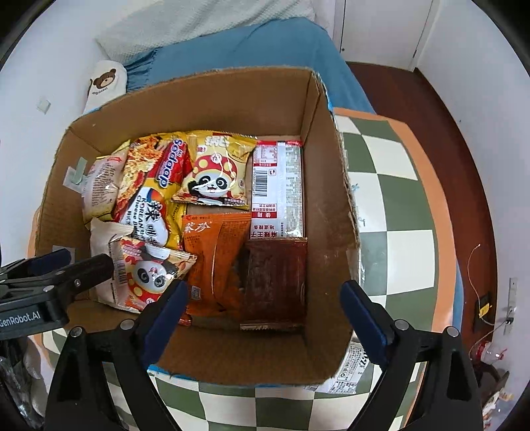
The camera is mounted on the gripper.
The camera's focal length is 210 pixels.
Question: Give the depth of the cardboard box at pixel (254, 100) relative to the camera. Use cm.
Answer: 18.0 centimetres

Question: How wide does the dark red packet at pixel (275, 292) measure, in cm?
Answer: 5.6 centimetres

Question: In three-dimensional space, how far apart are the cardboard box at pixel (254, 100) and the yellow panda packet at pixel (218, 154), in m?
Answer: 0.068 metres

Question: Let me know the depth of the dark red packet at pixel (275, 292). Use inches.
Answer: 7.3 inches

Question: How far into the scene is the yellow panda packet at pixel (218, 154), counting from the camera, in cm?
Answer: 19.7 centimetres

